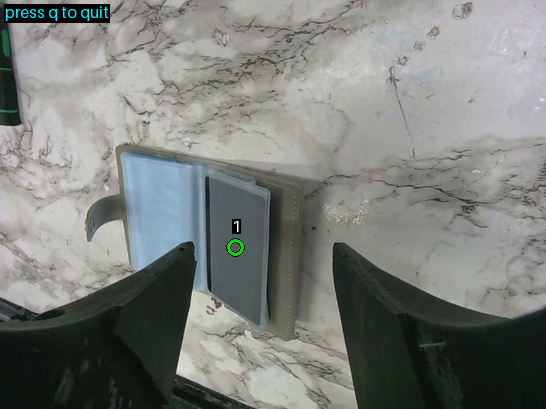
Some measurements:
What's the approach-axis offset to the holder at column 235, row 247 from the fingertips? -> 33 mm
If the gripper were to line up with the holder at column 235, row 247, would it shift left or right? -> left
